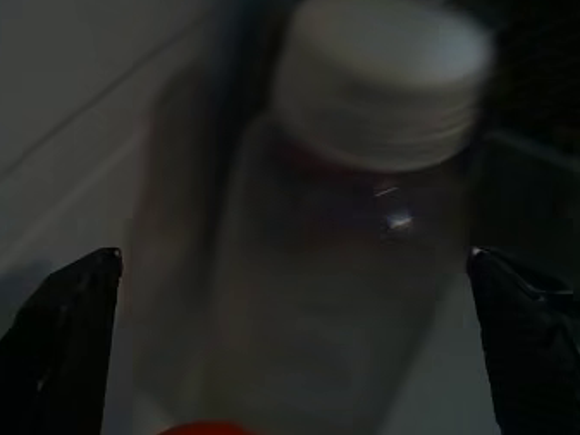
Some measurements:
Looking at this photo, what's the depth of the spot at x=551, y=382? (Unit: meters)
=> 0.084 meters or so.
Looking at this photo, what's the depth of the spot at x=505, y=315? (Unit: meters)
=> 0.096 meters or so.
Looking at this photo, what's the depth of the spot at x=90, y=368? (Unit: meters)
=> 0.093 meters or so.
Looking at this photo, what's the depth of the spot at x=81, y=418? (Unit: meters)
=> 0.088 meters or so.
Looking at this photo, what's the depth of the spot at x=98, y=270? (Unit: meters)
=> 0.098 meters or so.
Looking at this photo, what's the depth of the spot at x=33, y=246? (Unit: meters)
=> 0.128 meters or so.
